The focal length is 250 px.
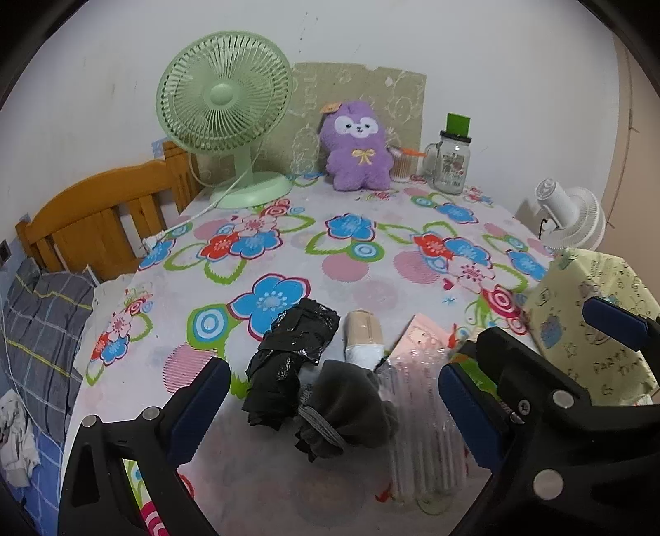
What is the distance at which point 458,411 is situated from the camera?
8.3 cm

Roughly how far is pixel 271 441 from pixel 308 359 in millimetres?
67

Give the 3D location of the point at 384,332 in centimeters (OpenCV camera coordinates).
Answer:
(4.6, 3.9, 22.4)

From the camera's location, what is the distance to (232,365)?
19.6 cm

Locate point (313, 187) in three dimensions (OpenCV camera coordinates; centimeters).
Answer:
(-4.0, -20.9, 49.8)

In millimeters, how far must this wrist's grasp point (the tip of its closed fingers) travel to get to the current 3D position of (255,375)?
67

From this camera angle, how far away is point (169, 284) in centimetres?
26.9

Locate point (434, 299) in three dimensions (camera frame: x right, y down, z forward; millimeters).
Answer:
(108, 12, 256)

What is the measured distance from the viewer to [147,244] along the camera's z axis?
0.329 m

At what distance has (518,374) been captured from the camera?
61mm

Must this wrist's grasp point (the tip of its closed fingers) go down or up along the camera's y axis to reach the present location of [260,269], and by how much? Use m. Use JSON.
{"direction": "up", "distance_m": 0.057}

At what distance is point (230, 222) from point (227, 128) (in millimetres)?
156

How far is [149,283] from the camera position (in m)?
0.270

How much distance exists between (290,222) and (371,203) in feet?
0.508

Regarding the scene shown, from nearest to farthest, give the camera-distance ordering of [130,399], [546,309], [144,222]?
[130,399] < [546,309] < [144,222]

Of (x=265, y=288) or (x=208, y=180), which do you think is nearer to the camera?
(x=265, y=288)

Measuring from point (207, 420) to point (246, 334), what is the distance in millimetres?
141

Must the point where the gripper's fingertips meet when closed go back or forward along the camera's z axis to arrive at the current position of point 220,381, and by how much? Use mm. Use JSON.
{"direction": "back", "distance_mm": 32}

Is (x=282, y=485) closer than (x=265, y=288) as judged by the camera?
Yes

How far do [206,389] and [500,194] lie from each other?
0.902 m

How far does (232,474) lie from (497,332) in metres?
0.176

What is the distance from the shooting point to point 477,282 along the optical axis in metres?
0.277

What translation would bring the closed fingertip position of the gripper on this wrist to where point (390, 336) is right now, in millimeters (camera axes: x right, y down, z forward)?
(52, 8, 90)

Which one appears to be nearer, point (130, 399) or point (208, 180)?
point (130, 399)

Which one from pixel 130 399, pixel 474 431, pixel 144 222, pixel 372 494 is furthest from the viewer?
pixel 144 222

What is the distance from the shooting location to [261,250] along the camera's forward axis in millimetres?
323

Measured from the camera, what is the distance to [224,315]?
0.236 metres
